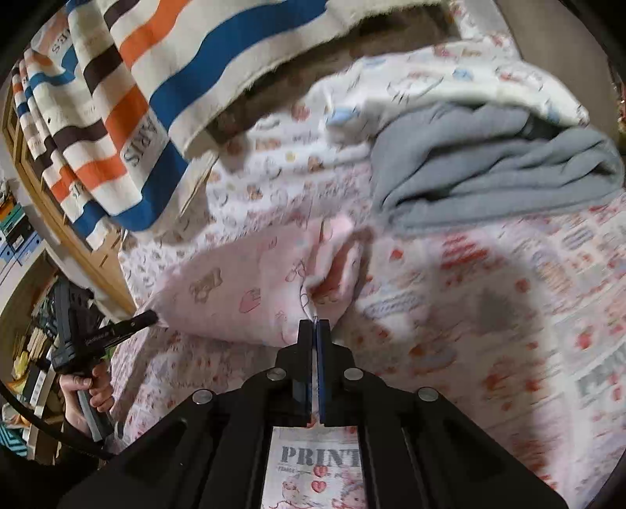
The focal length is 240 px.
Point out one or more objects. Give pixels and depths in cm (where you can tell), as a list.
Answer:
- pants [243,290]
- grey folded garment [489,176]: 14.4 cm

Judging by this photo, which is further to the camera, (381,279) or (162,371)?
(162,371)

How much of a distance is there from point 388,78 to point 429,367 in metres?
0.218

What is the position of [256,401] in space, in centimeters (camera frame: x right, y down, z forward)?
(-1.8, 4.3, 6.5)

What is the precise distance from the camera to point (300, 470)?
0.329 feet

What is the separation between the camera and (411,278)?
0.163m

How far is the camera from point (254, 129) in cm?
34.6

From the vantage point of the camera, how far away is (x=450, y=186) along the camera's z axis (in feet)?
0.516

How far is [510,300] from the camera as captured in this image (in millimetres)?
107

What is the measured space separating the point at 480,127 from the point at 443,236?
0.093 m

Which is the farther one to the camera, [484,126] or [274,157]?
[274,157]

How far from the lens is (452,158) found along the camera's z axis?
5.64 inches

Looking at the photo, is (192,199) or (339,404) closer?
(339,404)

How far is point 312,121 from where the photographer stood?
1.089 ft

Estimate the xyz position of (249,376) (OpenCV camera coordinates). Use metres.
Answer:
(-0.051, 0.090, 0.175)

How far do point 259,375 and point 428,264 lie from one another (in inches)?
5.47

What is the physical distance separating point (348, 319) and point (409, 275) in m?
0.054

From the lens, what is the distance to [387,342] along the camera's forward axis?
139mm
